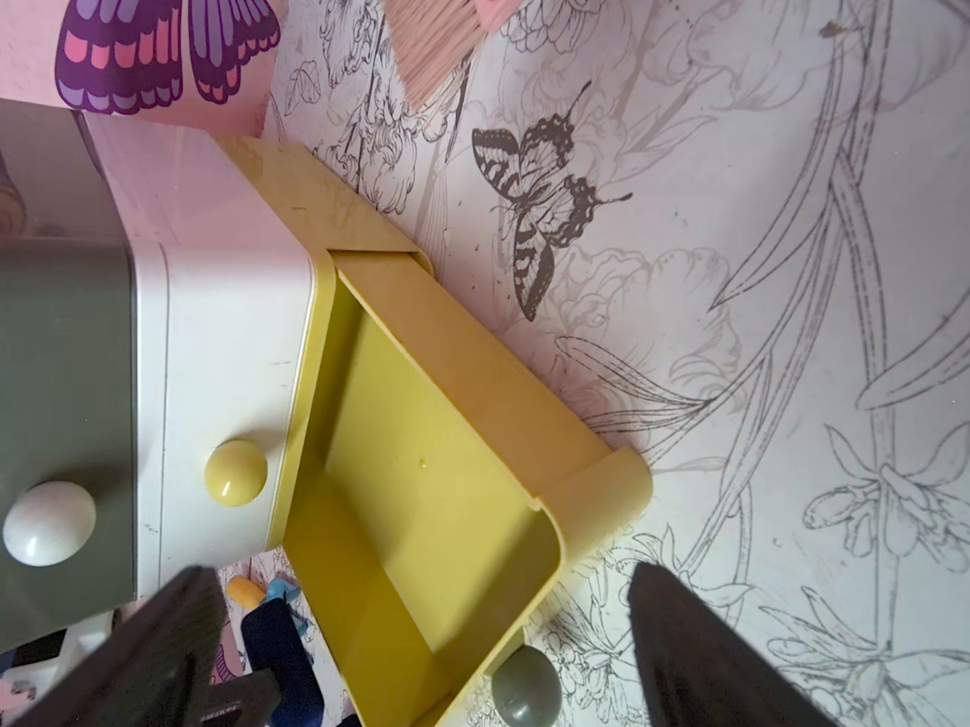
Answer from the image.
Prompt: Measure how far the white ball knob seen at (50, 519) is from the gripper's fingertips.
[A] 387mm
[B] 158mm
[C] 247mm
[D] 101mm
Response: B

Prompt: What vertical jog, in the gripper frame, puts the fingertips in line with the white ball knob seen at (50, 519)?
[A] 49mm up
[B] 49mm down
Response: B

